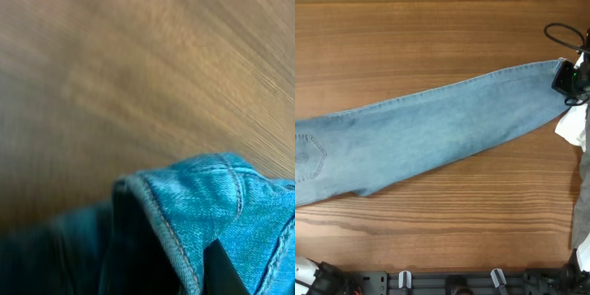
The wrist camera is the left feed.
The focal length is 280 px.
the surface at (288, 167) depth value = 10.1 inches
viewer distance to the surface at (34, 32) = 5.4 inches
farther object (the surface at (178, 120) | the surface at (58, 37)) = The surface at (178, 120)
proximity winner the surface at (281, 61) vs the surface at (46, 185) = The surface at (46, 185)
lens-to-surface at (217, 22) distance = 8.6 inches
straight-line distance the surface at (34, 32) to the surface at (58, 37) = 0.4 inches
